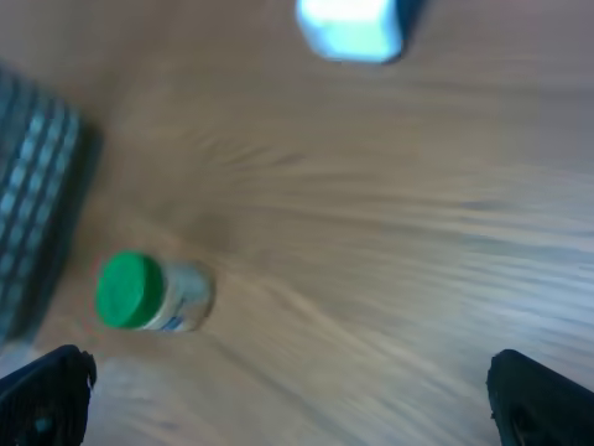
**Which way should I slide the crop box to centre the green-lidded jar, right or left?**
left

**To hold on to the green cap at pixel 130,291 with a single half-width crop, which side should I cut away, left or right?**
right

